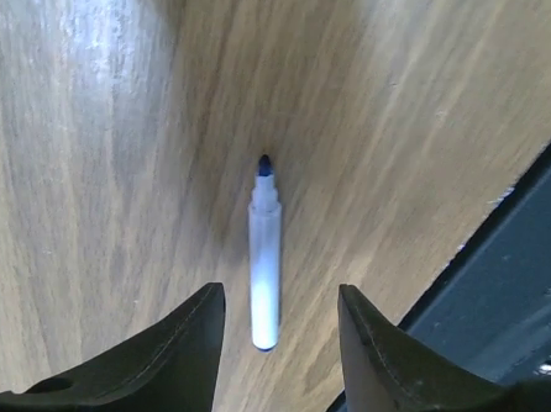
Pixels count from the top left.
**Question:** point (388, 143) or point (367, 0) nearer to camera
**Answer:** point (367, 0)

**Question:** I want to know how far point (159, 207) is from the camera. No need to be exact. Write numbers in words.
**Answer:** fourteen centimetres

**Question:** Compute the depth of point (141, 402) in camera coordinates. No need to be exact. Write numbers in words.
**Answer:** seven centimetres

**Question:** How far away does point (451, 389) sit from the point where this was shot? No need to be exact. Write numbers in words.
**Answer:** seven centimetres

**Question:** What depth would a depth sensor at the camera report for point (384, 10)? No need to be exact. Write numbers in words.
**Answer:** eleven centimetres

